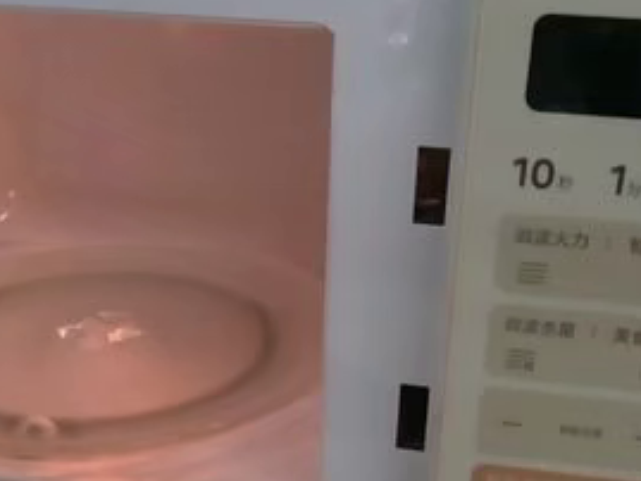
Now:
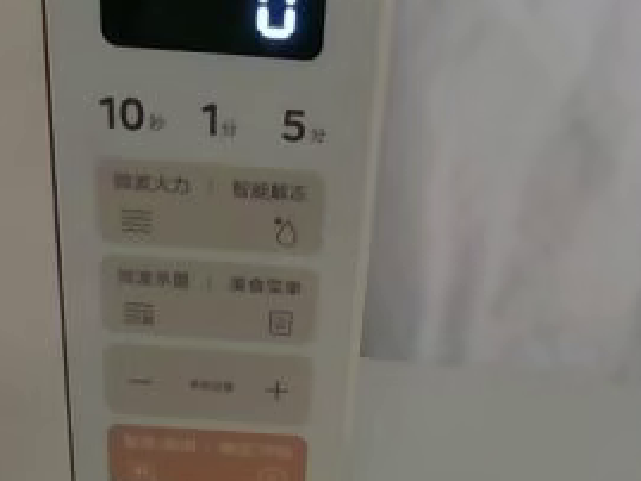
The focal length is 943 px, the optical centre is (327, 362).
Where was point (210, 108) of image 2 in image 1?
[620, 169]
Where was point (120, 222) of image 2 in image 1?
[517, 274]
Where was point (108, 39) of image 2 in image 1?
[530, 105]
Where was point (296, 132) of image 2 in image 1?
out of view
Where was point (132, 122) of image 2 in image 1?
[542, 181]
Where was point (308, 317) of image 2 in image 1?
out of view
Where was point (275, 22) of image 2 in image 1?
out of view
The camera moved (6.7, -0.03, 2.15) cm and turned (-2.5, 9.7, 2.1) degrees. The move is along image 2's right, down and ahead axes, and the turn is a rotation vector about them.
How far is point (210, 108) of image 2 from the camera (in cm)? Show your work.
In image 1: (620, 169)
Lens distortion: small
With the camera's turn undone = (620, 169) rotated by (2.5, -9.7, -2.1) degrees = (446, 126)
Parallax in x = 446 - 210 = 236 px
Pixels from centre = 446 - 327 = 119 px
Depth = (focal length * move right - pixels from centre * move ahead) / parallax = (943 * 6.7 - 119 * 2.15) / 236 = (6318.1 - 255.85) / 236 = 6062.25 / 236 = 25.7 cm
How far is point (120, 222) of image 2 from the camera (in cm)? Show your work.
In image 1: (517, 274)
Lens distortion: small
With the camera's turn undone = (517, 274) rotated by (2.5, -9.7, -2.1) degrees = (351, 230)
Parallax in x = 351 - 120 = 231 px
Pixels from centre = 351 - 327 = 24 px
Depth = (focal length * move right - pixels from centre * move ahead) / parallax = (943 * 6.7 - 24 * 2.15) / 231 = (6318.1 - 51.6) / 231 = 6266.5 / 231 = 27.1 cm
